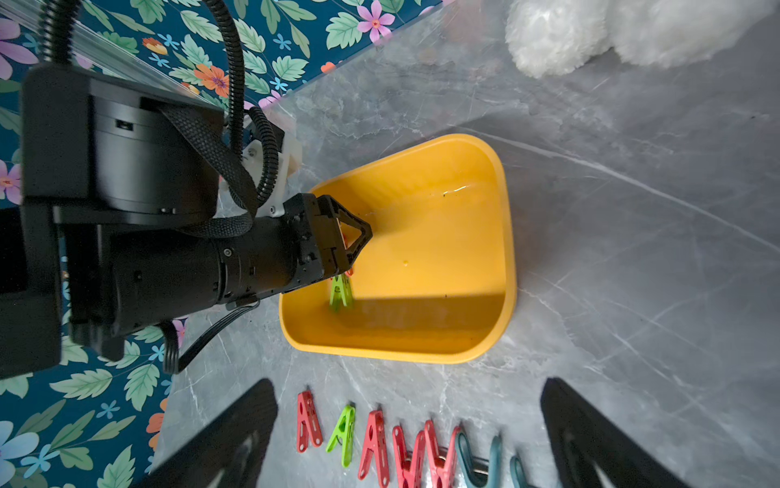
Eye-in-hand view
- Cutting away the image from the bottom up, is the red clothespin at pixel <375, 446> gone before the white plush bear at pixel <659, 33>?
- Yes.
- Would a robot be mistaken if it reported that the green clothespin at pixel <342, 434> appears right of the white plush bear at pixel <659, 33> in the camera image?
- Yes.
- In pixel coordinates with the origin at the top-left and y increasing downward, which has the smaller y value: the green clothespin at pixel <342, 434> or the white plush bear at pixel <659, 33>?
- The white plush bear.
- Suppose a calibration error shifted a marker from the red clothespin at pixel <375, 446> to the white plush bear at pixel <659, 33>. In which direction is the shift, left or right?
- Right.
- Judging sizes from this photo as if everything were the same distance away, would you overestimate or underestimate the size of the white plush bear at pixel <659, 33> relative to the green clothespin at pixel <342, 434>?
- Overestimate.
